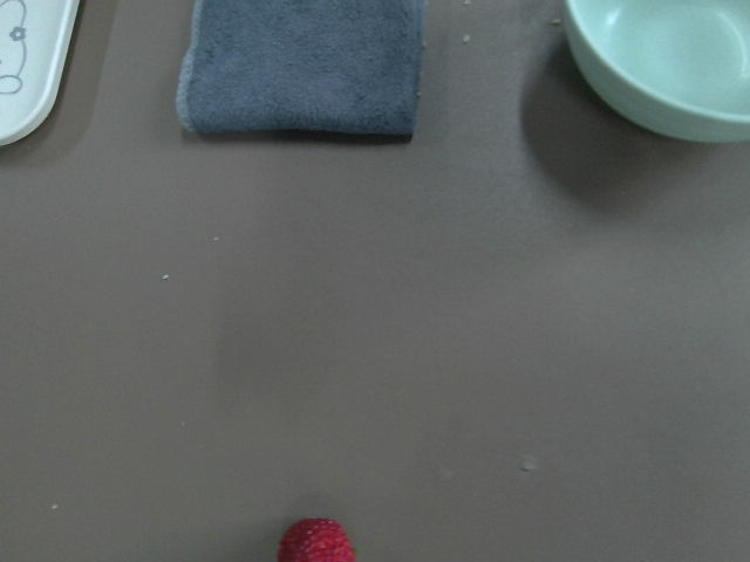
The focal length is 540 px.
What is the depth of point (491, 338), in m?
0.249
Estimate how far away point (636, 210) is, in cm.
25.4
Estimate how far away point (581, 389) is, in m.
0.240
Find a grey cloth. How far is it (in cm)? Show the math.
Location: (313, 64)
Edges: (183, 67), (420, 67)
Span in the image = 420 − 183 = 237 px
True span ≈ 12.4 cm
Distance = focal length × true span ÷ span in the image = 540 × 12.4 ÷ 237 = 28.3 cm
